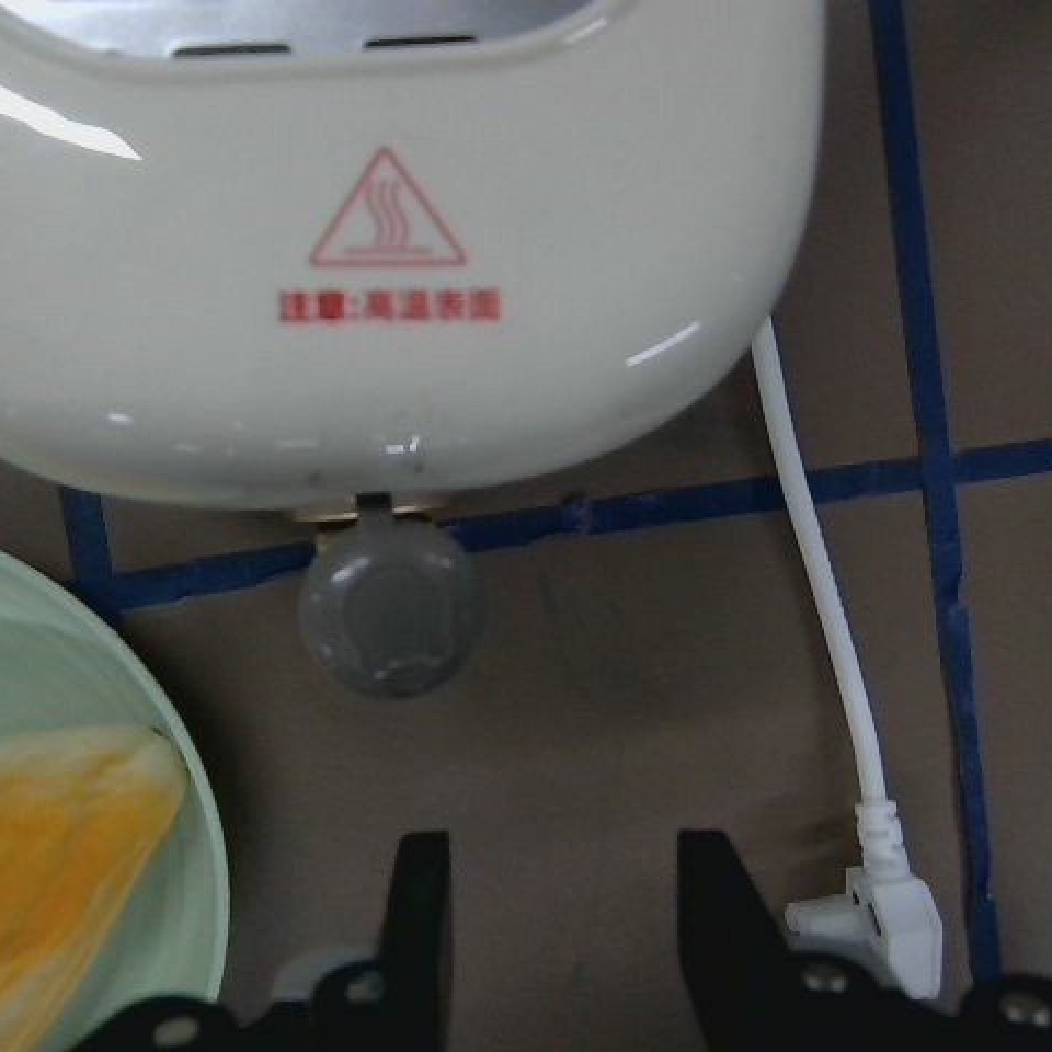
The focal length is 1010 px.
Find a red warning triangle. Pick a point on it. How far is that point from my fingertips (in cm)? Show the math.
Where the fingertips would meet: pixel (565, 900), depth: about 16.0 cm
Red warning triangle: pixel (389, 224), depth: about 11.8 cm
Forward = object depth - fingertip depth = 11.8 - 16.0 = -4.2 cm
Right of the fingertips: about -2.3 cm
Down from the fingertips: about -9.4 cm
Straight-line distance = sqrt(forward^2 + right^2 + down^2) = sqrt((-4.2)^2 + (-2.3)^2 + (-9.4)^2) = 10.5 cm
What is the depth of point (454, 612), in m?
0.127
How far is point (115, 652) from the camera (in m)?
0.245
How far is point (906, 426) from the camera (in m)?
0.289
